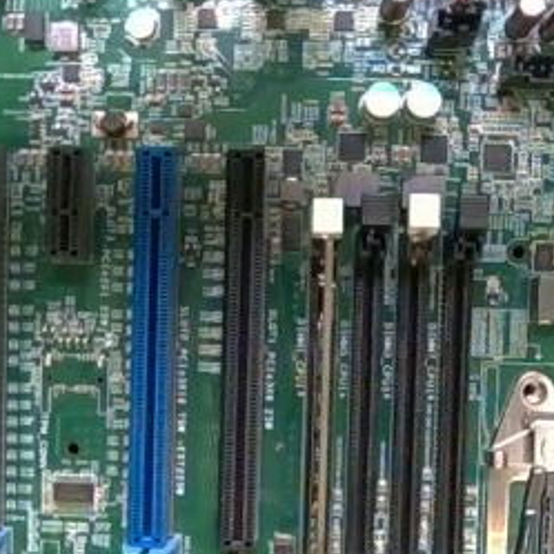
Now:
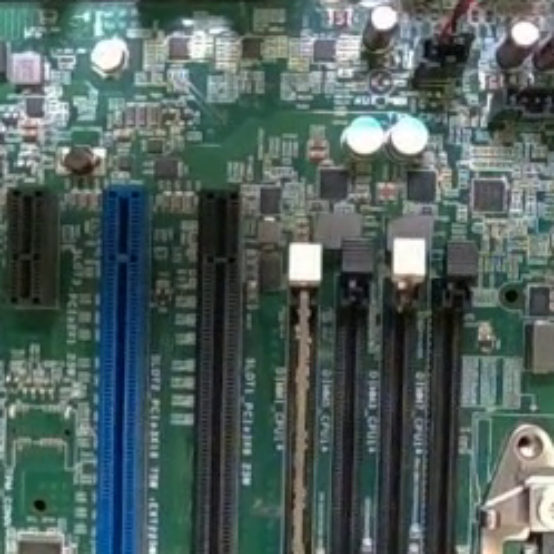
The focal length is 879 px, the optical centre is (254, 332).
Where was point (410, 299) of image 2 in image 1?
[424, 251]
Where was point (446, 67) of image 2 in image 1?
[458, 36]
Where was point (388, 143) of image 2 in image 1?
[404, 107]
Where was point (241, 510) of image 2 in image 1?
[264, 453]
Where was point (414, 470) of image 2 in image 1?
[427, 415]
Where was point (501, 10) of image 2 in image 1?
out of view
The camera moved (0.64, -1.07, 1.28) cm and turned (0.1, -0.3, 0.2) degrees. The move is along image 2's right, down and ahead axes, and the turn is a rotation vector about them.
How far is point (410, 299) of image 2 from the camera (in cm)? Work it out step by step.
Same point in image 1: (424, 251)
Lens distortion: small
With the camera's turn undone = (424, 251) rotated by (-0.1, 0.3, -0.2) degrees = (428, 252)
Shift in y = 252 - 299 = -47 px
Pixels from centre = 252 - 332 = -80 px
Depth = (focal length * move down - pixels from centre * move ahead) / shift = (879 * (-1.07) - (-80) * 1.28) / (-47) = (-940.53 - (-102.4)) / (-47) = -838.13 / (-47) = 17.8 cm
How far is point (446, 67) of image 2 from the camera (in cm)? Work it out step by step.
Same point in image 1: (458, 36)
Lens distortion: small
With the camera's turn undone = (458, 36) rotated by (-0.1, 0.3, -0.2) degrees = (462, 37)
Shift in y = 37 - 67 = -30 px
Pixels from centre = 37 - 332 = -295 px
Depth = (focal length * move down - pixels from centre * move ahead) / shift = (879 * (-1.07) - (-295) * 1.28) / (-30) = (-940.53 - (-377.6)) / (-30) = -562.93 / (-30) = 18.8 cm
